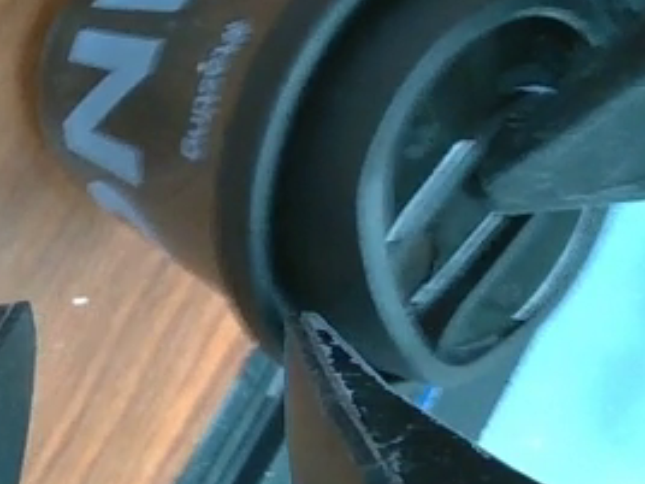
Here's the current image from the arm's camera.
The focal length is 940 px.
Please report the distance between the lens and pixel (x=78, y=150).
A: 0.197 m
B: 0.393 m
A
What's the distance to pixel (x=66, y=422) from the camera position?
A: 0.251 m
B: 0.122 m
A
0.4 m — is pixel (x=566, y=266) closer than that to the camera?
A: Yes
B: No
A
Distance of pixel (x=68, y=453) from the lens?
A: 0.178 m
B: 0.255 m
B
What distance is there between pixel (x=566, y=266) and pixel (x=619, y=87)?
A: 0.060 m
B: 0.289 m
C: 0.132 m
A
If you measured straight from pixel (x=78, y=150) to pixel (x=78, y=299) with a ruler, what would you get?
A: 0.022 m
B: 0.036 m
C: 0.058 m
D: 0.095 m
C
